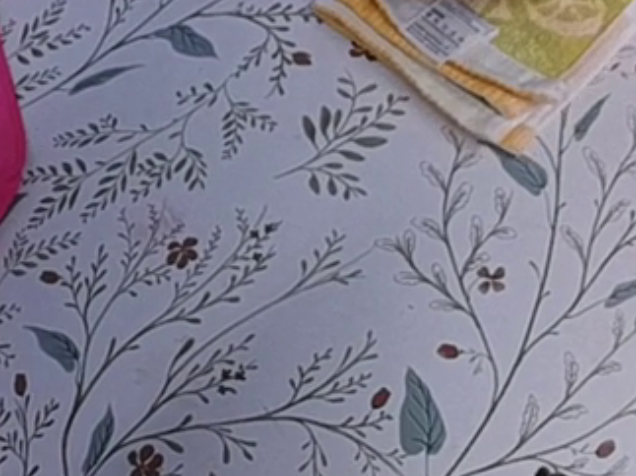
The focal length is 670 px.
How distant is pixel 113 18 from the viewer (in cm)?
33.8

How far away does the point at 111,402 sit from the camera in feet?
0.854

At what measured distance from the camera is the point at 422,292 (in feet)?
0.856

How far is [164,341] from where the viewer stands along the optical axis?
0.876 ft

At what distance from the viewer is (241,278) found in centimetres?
27.3

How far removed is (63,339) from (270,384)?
0.093 metres

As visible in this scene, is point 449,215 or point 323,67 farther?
point 323,67

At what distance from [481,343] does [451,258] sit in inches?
1.42

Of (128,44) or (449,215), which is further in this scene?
(128,44)

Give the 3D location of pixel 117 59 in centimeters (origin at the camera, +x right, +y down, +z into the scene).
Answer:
(-10.3, -9.2, 32.6)

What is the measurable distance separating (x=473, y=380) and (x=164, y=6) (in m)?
0.243

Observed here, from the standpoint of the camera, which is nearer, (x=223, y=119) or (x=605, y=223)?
(x=605, y=223)

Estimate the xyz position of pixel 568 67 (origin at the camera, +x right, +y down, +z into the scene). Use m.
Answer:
(0.113, -0.073, 0.280)

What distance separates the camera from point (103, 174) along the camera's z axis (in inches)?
11.86

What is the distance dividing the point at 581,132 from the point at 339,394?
0.493 ft

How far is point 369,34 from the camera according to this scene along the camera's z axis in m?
0.302

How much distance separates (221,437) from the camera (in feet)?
0.818

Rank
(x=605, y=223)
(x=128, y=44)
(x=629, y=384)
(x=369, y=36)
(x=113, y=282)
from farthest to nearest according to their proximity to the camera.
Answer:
(x=128, y=44), (x=369, y=36), (x=113, y=282), (x=605, y=223), (x=629, y=384)

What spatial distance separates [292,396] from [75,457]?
9.3 centimetres

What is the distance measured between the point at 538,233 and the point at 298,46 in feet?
0.469

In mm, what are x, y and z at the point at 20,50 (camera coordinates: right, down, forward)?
(-167, -105, 341)

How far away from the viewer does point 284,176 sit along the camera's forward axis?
288 millimetres

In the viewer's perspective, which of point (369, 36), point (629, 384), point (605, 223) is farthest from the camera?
point (369, 36)
